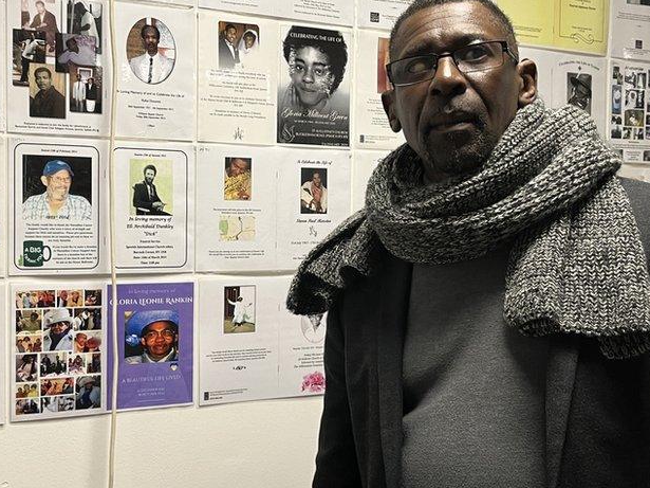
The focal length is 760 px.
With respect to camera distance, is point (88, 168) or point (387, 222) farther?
point (88, 168)

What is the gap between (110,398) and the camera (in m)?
1.39

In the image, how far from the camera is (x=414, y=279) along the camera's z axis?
111cm

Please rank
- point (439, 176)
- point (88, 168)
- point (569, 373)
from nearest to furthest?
point (569, 373) → point (439, 176) → point (88, 168)

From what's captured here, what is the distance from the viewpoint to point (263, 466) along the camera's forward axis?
5.05ft

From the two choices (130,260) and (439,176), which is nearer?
(439,176)

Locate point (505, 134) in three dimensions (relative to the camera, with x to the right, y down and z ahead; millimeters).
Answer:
(224, -136, 980)

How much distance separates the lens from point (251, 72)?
1501mm

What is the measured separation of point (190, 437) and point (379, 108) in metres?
0.78

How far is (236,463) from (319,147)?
25.9 inches

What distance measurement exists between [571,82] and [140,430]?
1.26m

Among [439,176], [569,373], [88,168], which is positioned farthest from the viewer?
[88,168]

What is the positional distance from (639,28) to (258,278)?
1.15 meters

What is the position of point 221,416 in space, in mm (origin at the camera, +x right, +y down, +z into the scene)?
(-205, 341, 1500)

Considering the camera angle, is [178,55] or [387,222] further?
[178,55]

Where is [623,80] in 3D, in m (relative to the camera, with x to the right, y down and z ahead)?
(0.71, -0.39, 1.92)

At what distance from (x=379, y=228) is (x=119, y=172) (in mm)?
552

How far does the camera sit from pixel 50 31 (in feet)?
4.32

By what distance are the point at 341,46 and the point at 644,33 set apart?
826 mm

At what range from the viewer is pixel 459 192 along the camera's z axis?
3.19 feet

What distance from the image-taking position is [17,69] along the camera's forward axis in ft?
4.25

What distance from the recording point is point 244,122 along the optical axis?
1.50 meters

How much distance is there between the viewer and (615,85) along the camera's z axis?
6.26ft
